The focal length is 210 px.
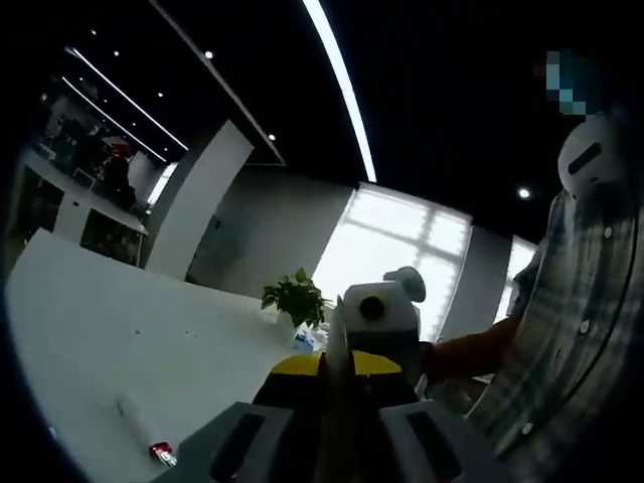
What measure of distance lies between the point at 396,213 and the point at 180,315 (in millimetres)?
2708

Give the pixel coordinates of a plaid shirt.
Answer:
(575, 332)

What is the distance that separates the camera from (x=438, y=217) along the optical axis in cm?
263.2

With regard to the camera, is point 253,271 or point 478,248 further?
point 253,271

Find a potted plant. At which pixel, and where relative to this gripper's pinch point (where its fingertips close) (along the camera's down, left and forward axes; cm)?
(295,299), offset (19.4, 19.7, 101.0)

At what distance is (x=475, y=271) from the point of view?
2.312m

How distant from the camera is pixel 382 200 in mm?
2880

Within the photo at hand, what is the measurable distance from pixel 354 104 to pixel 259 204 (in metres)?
2.327

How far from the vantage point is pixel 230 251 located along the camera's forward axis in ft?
10.222

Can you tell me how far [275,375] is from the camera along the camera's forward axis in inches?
3.20

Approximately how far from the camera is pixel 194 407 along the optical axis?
0.913 ft

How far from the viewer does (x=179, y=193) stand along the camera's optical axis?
6.630 ft

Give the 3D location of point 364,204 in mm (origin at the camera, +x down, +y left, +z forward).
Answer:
(-703, -463, 2916)

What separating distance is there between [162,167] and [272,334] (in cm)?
657.1

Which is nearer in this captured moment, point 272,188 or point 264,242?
point 264,242

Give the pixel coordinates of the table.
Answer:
(101,332)

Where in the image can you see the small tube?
[151,443]

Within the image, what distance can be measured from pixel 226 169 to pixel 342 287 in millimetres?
2250

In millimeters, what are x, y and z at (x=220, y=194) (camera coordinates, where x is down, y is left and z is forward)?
(-843, 1560, 2611)

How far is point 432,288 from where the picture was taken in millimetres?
2385

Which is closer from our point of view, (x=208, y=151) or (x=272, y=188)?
(x=208, y=151)
